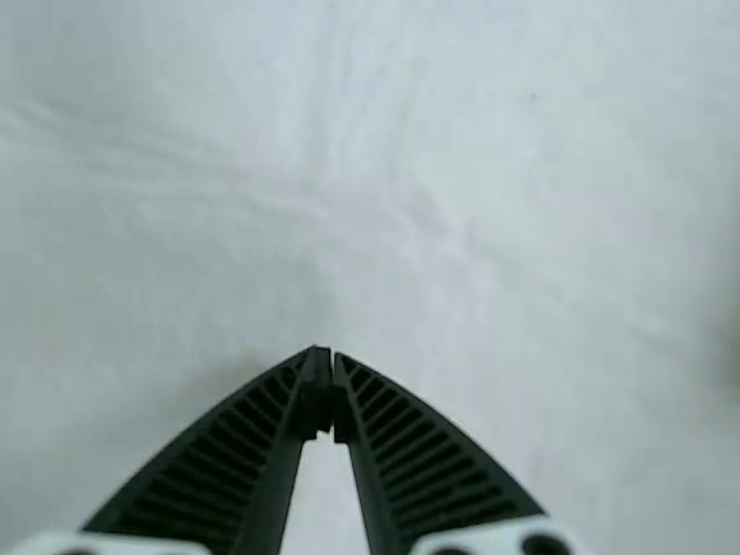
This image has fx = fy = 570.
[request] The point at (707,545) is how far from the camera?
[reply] ~5.5 in.
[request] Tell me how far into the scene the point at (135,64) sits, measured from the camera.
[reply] ~5.6 in.
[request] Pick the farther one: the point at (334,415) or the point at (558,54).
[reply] The point at (558,54).
